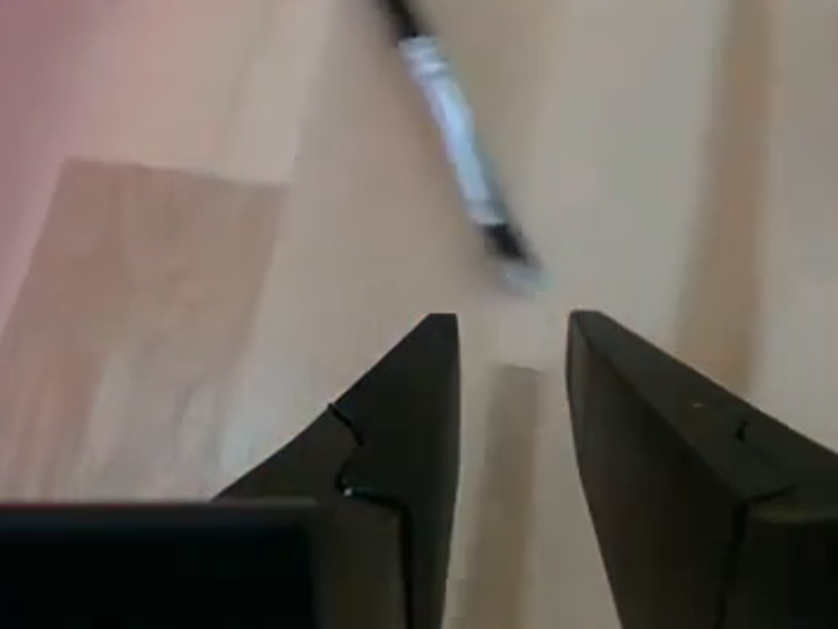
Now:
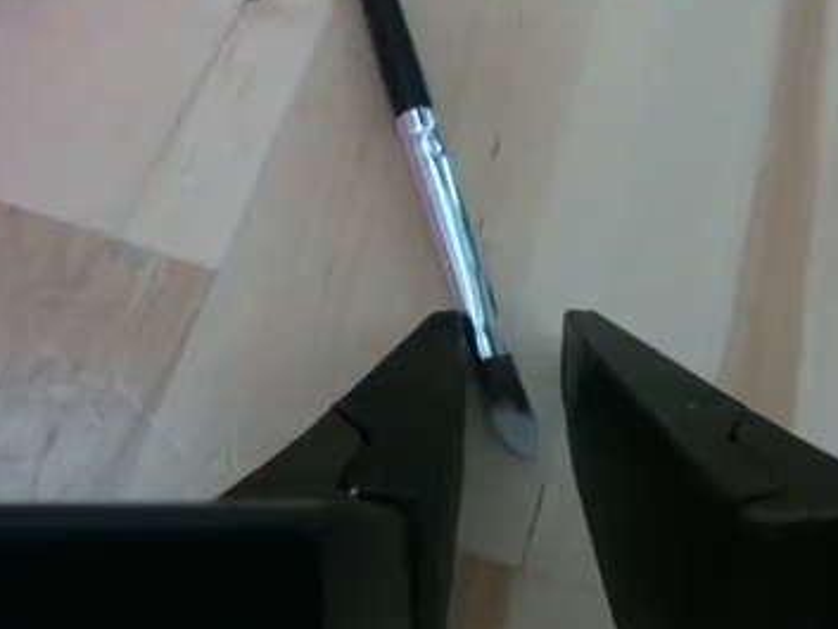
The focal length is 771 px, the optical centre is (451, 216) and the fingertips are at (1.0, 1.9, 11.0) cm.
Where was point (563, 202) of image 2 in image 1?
[551, 92]
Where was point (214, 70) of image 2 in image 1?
[261, 35]
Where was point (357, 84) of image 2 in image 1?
[369, 26]
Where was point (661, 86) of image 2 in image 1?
out of view
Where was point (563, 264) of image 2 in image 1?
[556, 144]
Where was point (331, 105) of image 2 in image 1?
[352, 47]
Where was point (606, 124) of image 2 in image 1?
[581, 20]
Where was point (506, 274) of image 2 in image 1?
[510, 158]
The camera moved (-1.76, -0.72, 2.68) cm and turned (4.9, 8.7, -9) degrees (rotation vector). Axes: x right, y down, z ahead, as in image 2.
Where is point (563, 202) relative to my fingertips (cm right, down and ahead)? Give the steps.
Match in image 1: (551, 92)
Lens distortion: small
Without the rotation = (551, 92) rotated by (-4.9, -8.7, 9) degrees = (446, 167)
Parallax in x = 446 - 563 = -117 px
Pixels from centre = 446 - 451 = -5 px
Depth = (focal length * move right - pixels from centre * move ahead) / parallax = (771 * (-1.76) - (-5) * 2.68) / (-117) = (-1356.96 - (-13.4)) / (-117) = -1343.56 / (-117) = 11.5 cm
Right of the camera = (x - centre x) * depth / focal length = (563 - 451) * 11.5 / 771 = 1.7 cm
Down from the camera = (y - centre y) * depth / focal length = (202 - 216) * 11.5 / 771 = -0.2 cm
From the fingertips = (right, down, depth) - fingertips = (1.7, -0.2, 11.5) - (1.0, 1.9, 11.0) = (0.7, -2.1, 0.5) cm
Between the fingers? maybe
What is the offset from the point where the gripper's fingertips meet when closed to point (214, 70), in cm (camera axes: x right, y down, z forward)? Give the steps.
Match in image 1: (261, 35)
Lens distortion: small
Without the rotation = (261, 35) rotated by (-4.9, -8.7, 9) degrees = (163, 59)
Parallax in x = 163 - 214 = -51 px
Pixels from centre = 163 - 451 = -288 px
Depth = (focal length * move right - pixels from centre * move ahead) / parallax = (771 * (-1.76) - (-288) * 2.68) / (-51) = (-1356.96 - (-771.84)) / (-51) = -585.12 / (-51) = 11.5 cm
Right of the camera = (x - centre x) * depth / focal length = (214 - 451) * 11.5 / 771 = -3.5 cm
Down from the camera = (y - centre y) * depth / focal length = (70 - 216) * 11.5 / 771 = -2.2 cm
From the fingertips = (right, down, depth) - fingertips = (-3.5, -2.2, 11.5) - (1.0, 1.9, 11.0) = (-4.5, -4.1, 0.5) cm
Between the fingers? no
